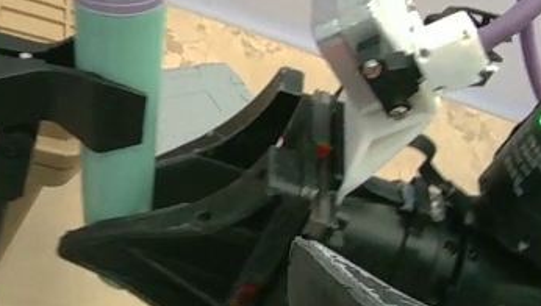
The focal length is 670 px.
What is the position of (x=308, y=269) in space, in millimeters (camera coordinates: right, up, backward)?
(7, -23, -137)

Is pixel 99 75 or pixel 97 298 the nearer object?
pixel 99 75

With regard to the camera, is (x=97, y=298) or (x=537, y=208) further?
(x=97, y=298)

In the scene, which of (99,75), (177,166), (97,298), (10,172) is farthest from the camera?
(97,298)

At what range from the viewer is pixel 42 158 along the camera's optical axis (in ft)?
1.278

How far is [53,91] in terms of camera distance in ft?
0.812

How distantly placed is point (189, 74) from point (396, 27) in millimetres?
537

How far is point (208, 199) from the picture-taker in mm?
272

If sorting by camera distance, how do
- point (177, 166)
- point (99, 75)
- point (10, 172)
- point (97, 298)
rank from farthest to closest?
point (97, 298)
point (177, 166)
point (10, 172)
point (99, 75)

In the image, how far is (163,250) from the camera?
0.286 meters

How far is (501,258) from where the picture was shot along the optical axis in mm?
289

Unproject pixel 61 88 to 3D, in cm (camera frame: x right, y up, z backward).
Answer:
(-8.0, 2.5, -24.7)

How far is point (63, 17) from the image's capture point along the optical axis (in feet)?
1.400

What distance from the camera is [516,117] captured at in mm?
1218

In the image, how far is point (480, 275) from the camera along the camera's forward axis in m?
0.283

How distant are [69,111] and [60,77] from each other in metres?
0.016

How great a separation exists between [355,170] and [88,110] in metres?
0.102

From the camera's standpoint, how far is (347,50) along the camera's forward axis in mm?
225

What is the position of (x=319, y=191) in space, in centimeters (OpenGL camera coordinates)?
(1.6, -1.4, -25.3)

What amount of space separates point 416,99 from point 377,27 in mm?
31

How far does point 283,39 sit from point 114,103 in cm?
76.0

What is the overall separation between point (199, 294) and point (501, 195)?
0.411ft
